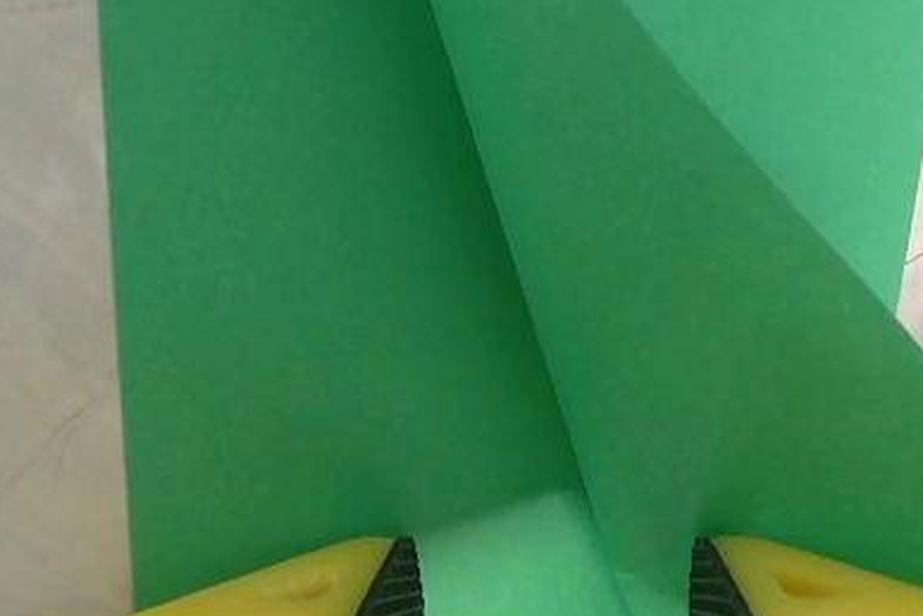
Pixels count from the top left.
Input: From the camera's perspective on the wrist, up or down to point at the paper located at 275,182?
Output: Direction: up.
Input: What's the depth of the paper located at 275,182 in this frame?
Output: The camera is 7.7 centimetres from the paper located at 275,182.
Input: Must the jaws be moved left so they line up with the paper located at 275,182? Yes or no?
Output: yes
